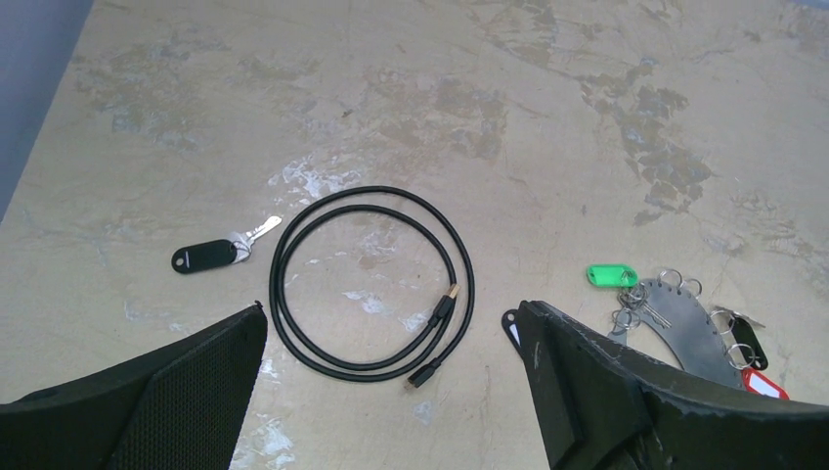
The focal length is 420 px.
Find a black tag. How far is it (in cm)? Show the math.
Position in the image: (211, 255)
Edge pixels: (171, 264), (236, 249)
Size in pixels = √((236 − 171)² + (264 − 249)²) = 67 px
Real size ≈ 5.0 cm
Depth = focal length × real size / size in pixels = 420 × 5.0 / 67 = 31.3 cm
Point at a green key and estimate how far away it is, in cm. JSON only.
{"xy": [605, 274], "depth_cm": 37.5}
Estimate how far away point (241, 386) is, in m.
0.12
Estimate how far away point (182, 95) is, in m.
0.37
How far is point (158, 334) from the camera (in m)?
0.31
